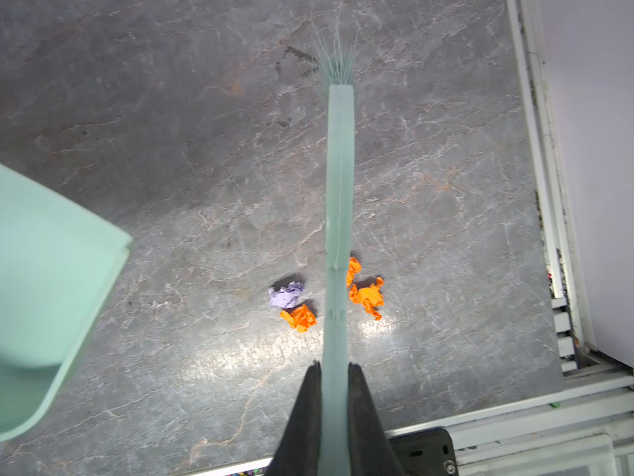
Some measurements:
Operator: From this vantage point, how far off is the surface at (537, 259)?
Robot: 291 mm
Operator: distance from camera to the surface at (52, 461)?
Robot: 351 mm
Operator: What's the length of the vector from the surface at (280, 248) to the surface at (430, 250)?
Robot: 171 mm
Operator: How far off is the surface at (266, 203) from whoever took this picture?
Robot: 306 mm
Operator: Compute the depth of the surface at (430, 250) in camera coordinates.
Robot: 298 mm
